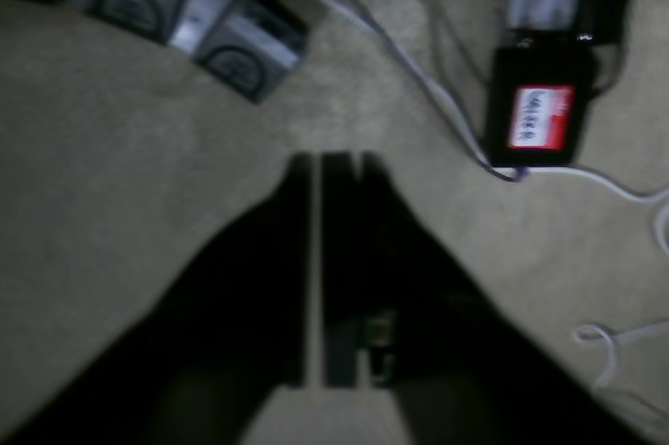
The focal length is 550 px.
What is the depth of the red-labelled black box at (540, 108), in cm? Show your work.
Real size ≈ 14.4 cm
Edges: (534, 166), (548, 36)
Apparent size = √((548 - 534)² + (166 - 36)²) = 131 px
Depth = focal length × real size / apparent size = 550 × 14.4 / 131 = 60.5 cm
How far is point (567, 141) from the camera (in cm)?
59.0
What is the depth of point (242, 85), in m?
0.615
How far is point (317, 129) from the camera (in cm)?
69.8
